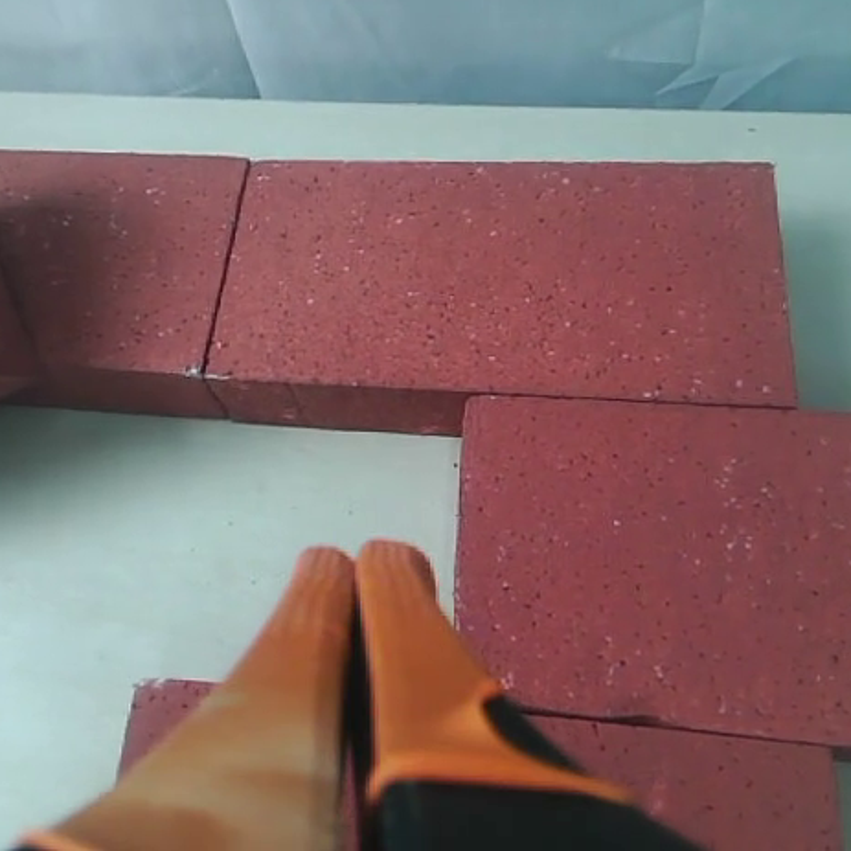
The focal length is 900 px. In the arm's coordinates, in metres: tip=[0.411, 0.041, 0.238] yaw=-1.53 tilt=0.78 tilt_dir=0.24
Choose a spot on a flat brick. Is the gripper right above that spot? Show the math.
Flat brick: at (697, 565)
Where the gripper would land: (461, 706)
Gap right in the picture ≈ 0.085 m
Gap up in the picture ≈ 0.048 m
Picture right, in the arm's axes = (cos(yaw), sin(yaw)) = (cos(-1.53), sin(-1.53)) = (0.041, -0.999)
Picture up, in the arm's axes = (-sin(yaw), cos(yaw)) = (0.999, 0.041)
Move = gap right * picture right + gap up * picture up = 0.085 * (0.041, -0.999) + 0.048 * (0.999, 0.041) = (0.051, -0.083) m
New position = tip + move = (0.411, 0.041) + (0.051, -0.083) = (0.462, -0.042) m
Distance to move = sqrt(0.051^2 + (-0.083)^2) = 0.097 m
Lined up (within 0.02 m)? 0.097 >= 0.02, so no
